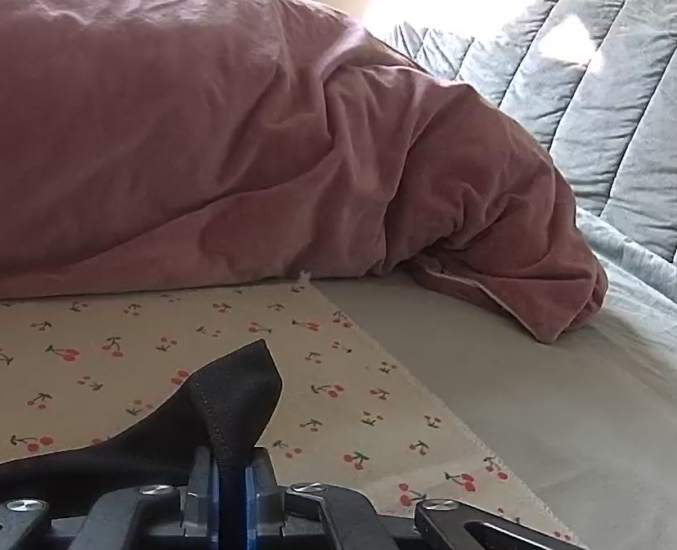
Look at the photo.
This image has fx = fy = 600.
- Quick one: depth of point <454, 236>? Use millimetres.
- Its depth is about 510mm.
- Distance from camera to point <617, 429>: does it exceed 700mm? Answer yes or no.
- no
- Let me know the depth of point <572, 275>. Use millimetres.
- 481mm.
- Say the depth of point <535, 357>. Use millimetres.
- I'd estimate 436mm.
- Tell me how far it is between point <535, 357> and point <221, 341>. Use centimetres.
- 23.8cm
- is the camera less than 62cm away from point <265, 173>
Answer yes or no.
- yes
